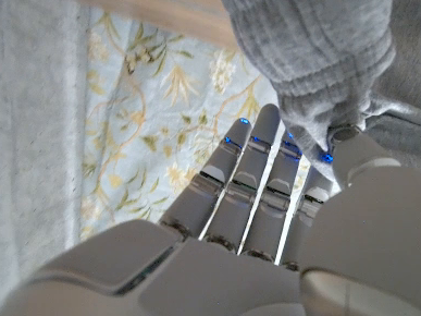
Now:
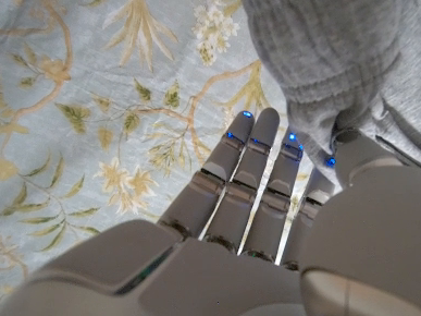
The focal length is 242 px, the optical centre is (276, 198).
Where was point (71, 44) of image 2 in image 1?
[144, 100]
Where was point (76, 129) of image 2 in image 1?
[151, 149]
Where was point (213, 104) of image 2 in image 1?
[227, 117]
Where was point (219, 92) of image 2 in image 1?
[230, 109]
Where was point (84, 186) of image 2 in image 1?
[159, 184]
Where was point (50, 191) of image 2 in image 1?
[140, 190]
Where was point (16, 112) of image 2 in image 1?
[120, 146]
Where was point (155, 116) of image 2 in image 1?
[194, 132]
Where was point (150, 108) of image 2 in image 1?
[191, 128]
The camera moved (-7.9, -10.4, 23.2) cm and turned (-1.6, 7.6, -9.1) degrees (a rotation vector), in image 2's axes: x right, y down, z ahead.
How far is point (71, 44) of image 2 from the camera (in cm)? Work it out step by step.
In image 1: (144, 100)
Lens distortion: small, but non-square pixels can throw off triangulation
Estimated depth ≈ 39.2 cm
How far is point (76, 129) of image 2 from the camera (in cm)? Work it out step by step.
In image 1: (151, 149)
Lens distortion: small, but non-square pixels can throw off triangulation
Estimated depth ≈ 43.2 cm
